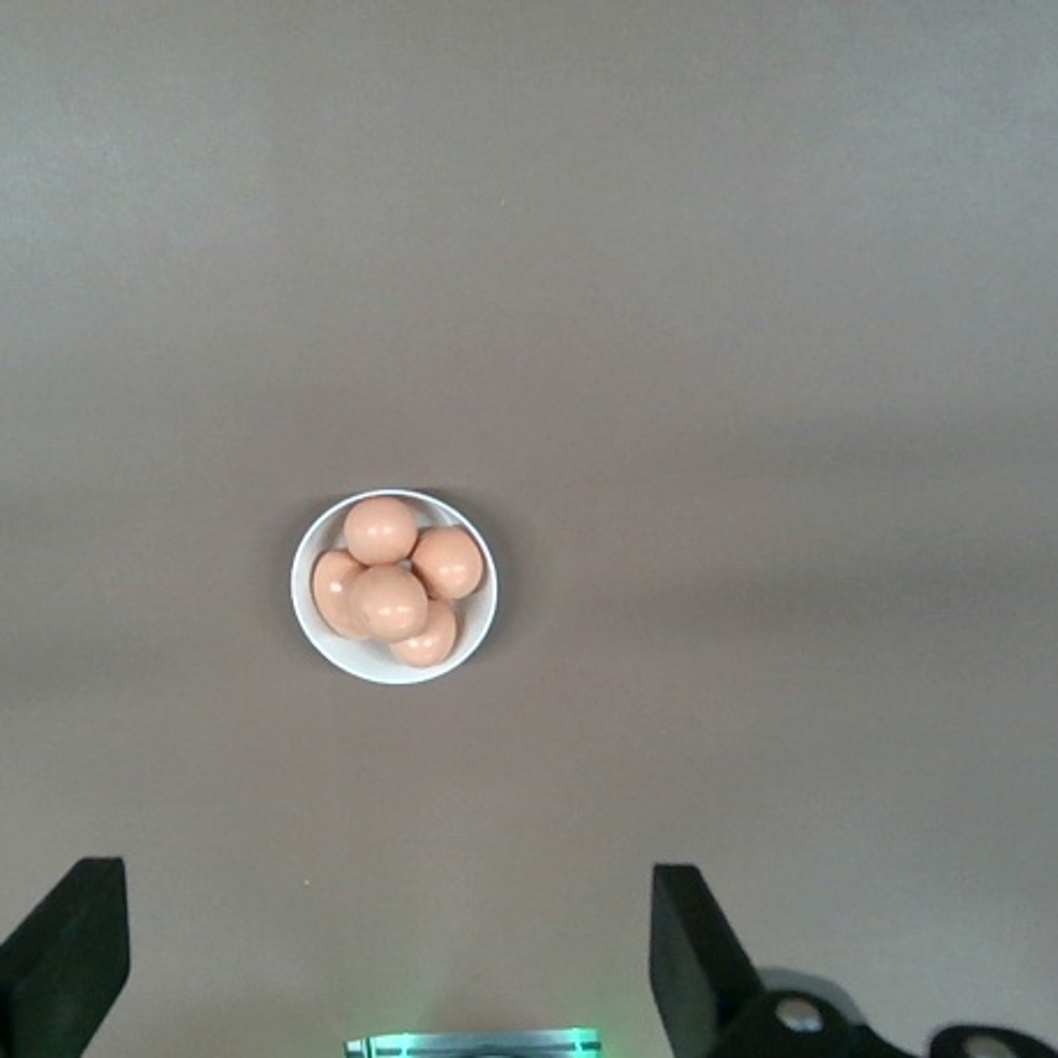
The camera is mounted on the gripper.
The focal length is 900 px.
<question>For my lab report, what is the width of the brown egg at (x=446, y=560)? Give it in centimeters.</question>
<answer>I'd put it at 3.7 centimetres.</answer>
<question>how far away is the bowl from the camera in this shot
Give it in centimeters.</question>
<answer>The camera is 54.6 centimetres from the bowl.</answer>
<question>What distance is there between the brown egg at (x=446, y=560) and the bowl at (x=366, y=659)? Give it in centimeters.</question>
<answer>~8.5 centimetres</answer>
